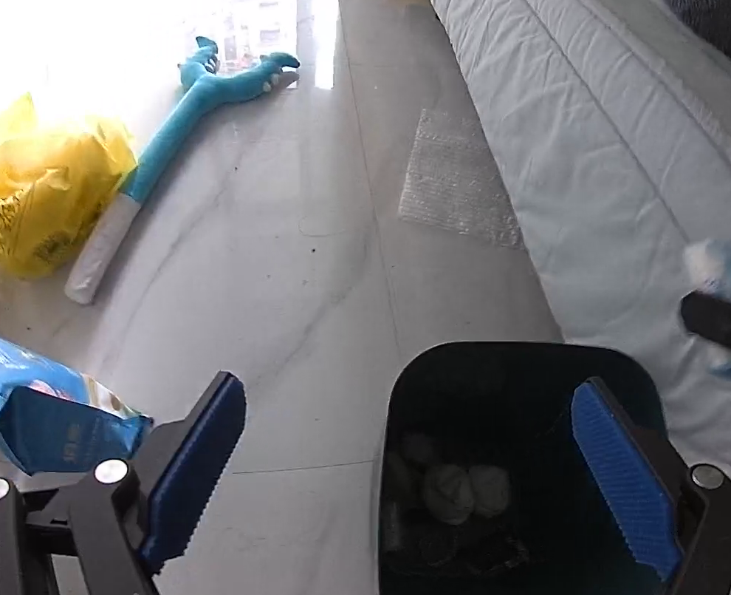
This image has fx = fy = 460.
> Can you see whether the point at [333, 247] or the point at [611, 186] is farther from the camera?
The point at [333, 247]
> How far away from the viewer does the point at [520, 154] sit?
467mm
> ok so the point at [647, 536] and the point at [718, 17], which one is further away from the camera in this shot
The point at [718, 17]
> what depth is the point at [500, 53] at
478mm
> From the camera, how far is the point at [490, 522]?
485mm
